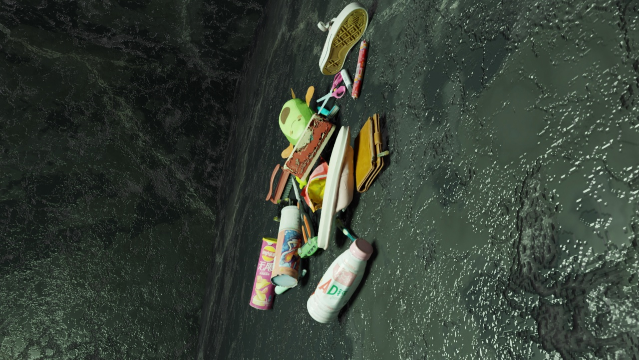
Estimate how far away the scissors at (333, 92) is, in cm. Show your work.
Edges: (348, 73), (318, 114)
Real size across the view ≈ 13.7 cm
Apparent size = sqrt((348 - 318)^2 + (114 - 73)^2) = 51 px
Focal length ≈ 460 px
Depth = focal length * real size / apparent size = 460 * 13.7 / 51 = 123.6 cm
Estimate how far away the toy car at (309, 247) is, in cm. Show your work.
Edges: (297, 254), (317, 237)
Real size across the view ≈ 6.4 cm
Apparent size = sqrt((317 - 297)^2 + (254 - 237)^2) = 26 px
Depth = focal length * real size / apparent size = 460 * 6.4 / 26 = 113.2 cm
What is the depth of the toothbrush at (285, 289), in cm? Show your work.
Edges: (274, 292), (307, 272)
Real size across the view ≈ 10.3 cm
Apparent size = sqrt((307 - 274)^2 + (292 - 272)^2) = 39 px
Depth = focal length * real size / apparent size = 460 * 10.3 / 39 = 121.5 cm
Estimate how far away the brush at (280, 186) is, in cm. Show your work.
Edges: (280, 164), (266, 200)
Real size across the view ≈ 12.7 cm
Apparent size = sqrt((280 - 266)^2 + (200 - 164)^2) = 39 px
Depth = focal length * real size / apparent size = 460 * 12.7 / 39 = 149.8 cm
